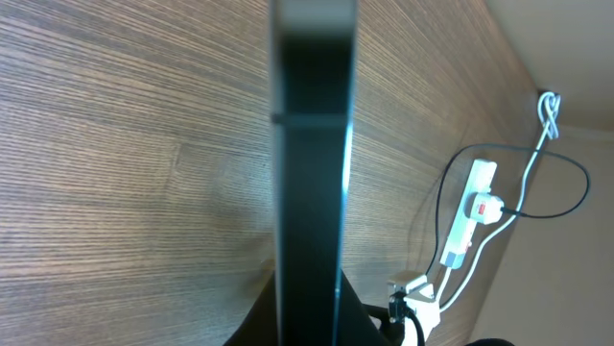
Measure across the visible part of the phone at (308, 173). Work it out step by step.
Physical size ≈ 1.1 cm
Edges: (276, 173), (348, 173)
Apparent size = 348 - 276 = 72 px
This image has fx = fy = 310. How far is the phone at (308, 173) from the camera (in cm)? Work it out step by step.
Distance from the camera = focal length × physical size / apparent size = 310 × 1.1 / 72 = 4.7 cm
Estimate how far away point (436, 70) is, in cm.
39.5
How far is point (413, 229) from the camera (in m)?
0.47
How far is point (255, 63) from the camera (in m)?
0.24
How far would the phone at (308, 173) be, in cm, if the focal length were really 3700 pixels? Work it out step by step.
Distance from the camera = focal length × physical size / apparent size = 3700 × 1.1 / 72 = 56.5 cm
